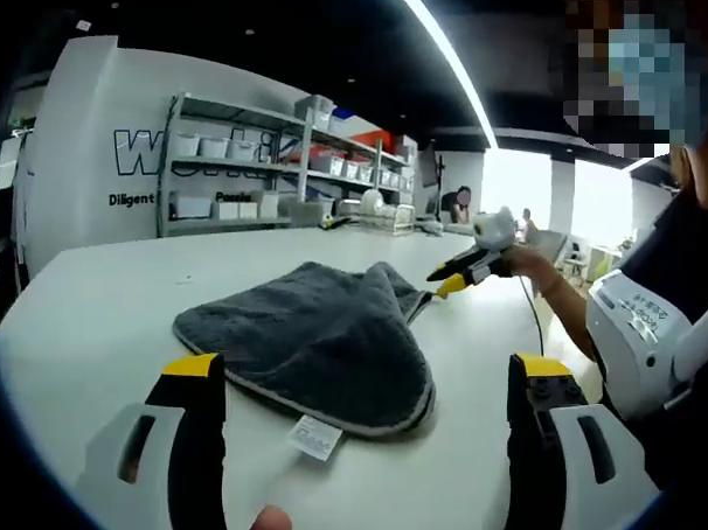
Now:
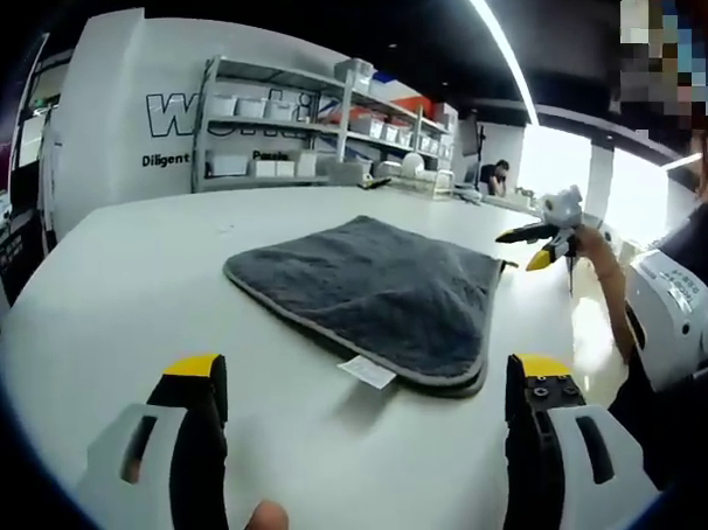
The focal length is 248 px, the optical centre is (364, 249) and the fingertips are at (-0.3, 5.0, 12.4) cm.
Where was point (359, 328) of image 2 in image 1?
[303, 387]
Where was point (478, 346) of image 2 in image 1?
[418, 387]
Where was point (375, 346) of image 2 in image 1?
[319, 403]
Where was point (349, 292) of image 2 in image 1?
[293, 347]
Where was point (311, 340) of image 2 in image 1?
[259, 403]
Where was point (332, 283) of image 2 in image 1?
[277, 339]
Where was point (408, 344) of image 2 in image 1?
[350, 396]
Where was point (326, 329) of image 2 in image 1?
[269, 391]
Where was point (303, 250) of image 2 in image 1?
[248, 304]
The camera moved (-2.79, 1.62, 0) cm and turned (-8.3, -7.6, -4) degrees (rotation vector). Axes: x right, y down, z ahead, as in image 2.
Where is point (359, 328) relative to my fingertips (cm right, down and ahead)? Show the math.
In image 1: (303, 387)
Lens distortion: too large to triangulate
Estimated depth ≈ 19.6 cm
Right of the camera ≈ -0.4 cm
Down from the camera ≈ 6.5 cm
Offset = (right, down, depth) − fingertips = (-0.4, 6.5, 19.6) − (-0.3, 5.0, 12.4) = (-0.1, 1.5, 7.2) cm
Between the fingers? no
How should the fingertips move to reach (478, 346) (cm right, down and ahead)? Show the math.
In image 1: (418, 387)
Lens distortion: too large to triangulate
Estimated depth ≈ 18.4 cm
Right of the camera ≈ 9.7 cm
Down from the camera ≈ 8.2 cm
Offset = (right, down, depth) − fingertips = (9.7, 8.2, 18.4) − (-0.3, 5.0, 12.4) = (10.0, 3.2, 6.0) cm
Between the fingers? no
